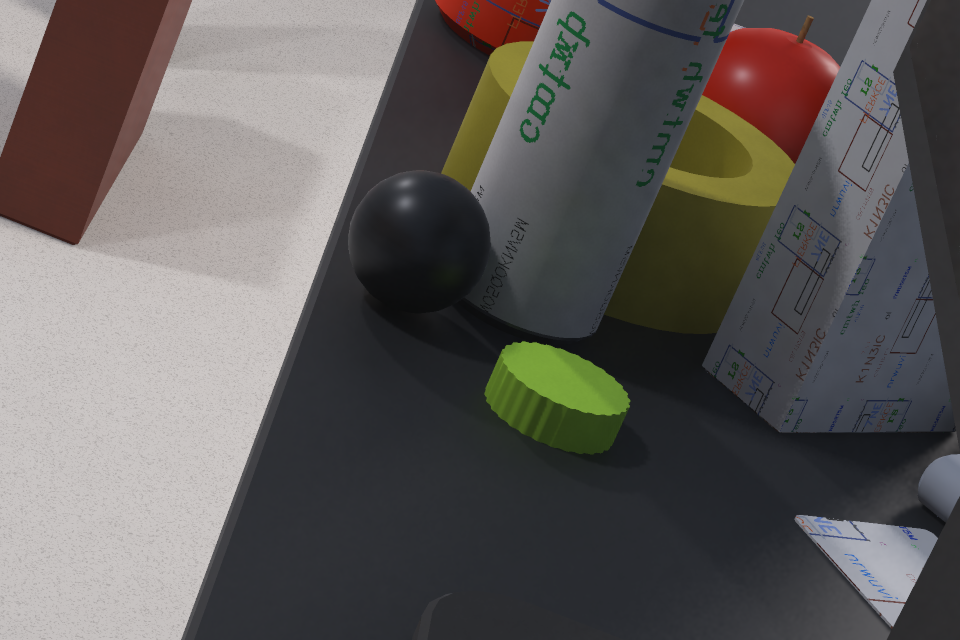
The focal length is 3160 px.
Camera-wise, the ball near (419, 241) or the surface at (514, 24), which is closer?
=> The ball near (419, 241).
Camera-wise, the surface at (488, 241) or the surface at (532, 13), which is closer?
=> The surface at (488, 241).
Camera-wise, the surface at (801, 128) or the cap near (557, 398), which is closer?
=> The cap near (557, 398).
Camera-wise, the surface at (937, 491) or the surface at (466, 604), which is closer?
=> The surface at (466, 604).
What is the distance between the camera and the surface at (867, 221)?
=> 955 millimetres.
